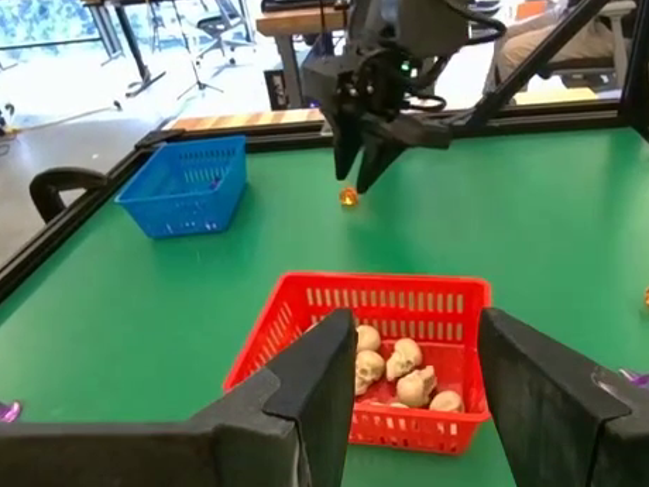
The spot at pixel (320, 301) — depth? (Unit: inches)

I'd say 14 in.

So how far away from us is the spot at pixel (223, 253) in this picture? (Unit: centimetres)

Looks like 48 cm.

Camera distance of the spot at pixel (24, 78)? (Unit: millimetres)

4033 mm.

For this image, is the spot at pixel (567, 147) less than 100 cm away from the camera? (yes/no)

Yes

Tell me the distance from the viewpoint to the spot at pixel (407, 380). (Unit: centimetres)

Estimated at 29 cm.

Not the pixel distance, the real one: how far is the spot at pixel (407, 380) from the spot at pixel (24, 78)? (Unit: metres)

Around 4.73 m, point to point.

